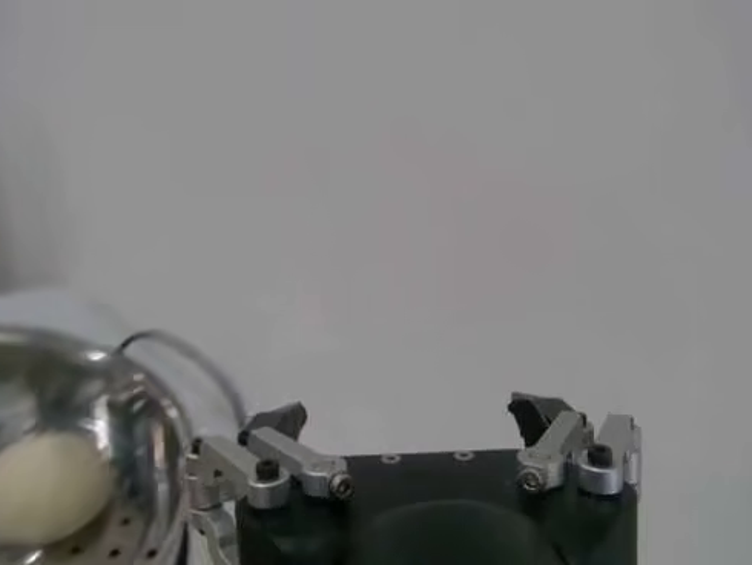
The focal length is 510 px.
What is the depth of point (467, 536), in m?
0.127
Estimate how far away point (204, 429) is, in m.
0.641
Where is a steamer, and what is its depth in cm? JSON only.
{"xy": [141, 438], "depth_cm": 34.2}
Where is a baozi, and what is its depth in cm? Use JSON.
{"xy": [43, 484], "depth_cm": 31.0}
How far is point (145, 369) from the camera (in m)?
0.361
